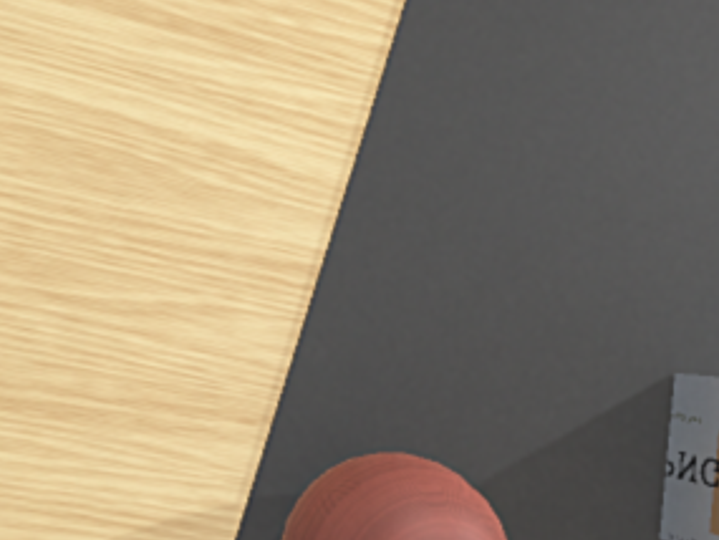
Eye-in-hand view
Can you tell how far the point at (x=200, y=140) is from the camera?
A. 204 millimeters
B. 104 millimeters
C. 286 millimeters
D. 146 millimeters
A
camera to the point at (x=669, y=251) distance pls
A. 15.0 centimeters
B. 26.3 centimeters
B
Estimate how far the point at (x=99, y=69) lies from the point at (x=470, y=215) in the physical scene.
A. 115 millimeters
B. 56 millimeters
A
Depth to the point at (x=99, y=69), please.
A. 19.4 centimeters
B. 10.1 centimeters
A
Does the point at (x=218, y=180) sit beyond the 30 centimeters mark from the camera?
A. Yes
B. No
B
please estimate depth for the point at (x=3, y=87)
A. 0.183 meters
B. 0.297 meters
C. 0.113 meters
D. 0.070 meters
A
